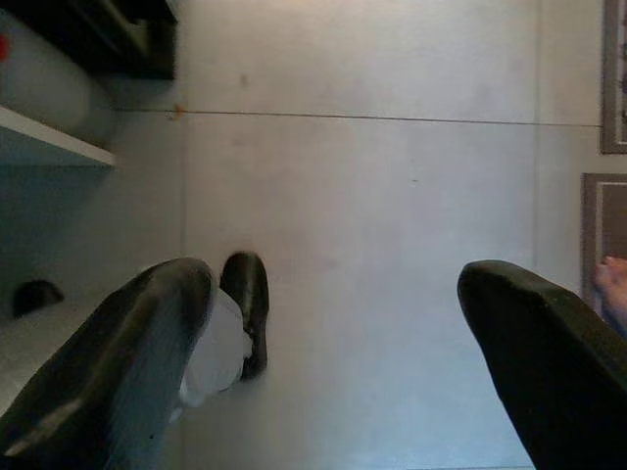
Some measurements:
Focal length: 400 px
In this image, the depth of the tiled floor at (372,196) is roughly 0.639m.
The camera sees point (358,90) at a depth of 0.627m.
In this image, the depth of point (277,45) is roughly 0.615m.
